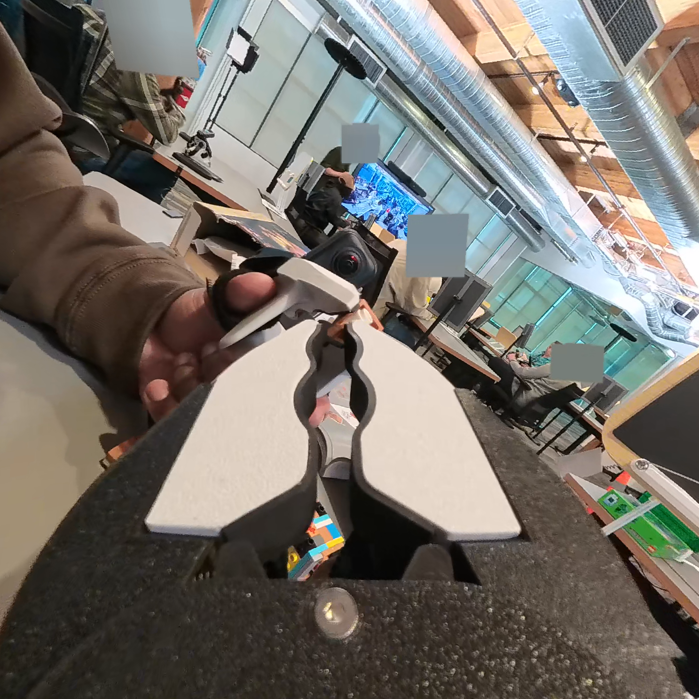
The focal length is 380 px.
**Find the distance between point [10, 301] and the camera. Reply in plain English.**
In this image, the depth of point [10, 301] is roughly 10.1in.

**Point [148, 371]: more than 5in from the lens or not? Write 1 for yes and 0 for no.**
1

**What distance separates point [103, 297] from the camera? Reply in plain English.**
By my estimate, point [103, 297] is 10.1in from the camera.

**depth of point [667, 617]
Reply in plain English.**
The camera sees point [667, 617] at a depth of 51.5in.

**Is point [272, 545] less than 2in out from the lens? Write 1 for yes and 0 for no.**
0

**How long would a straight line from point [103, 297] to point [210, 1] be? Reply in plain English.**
The 3D distance between point [103, 297] and point [210, 1] comes to 154.5in.

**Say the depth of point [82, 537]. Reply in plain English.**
Point [82, 537] is at a depth of 2.4in.

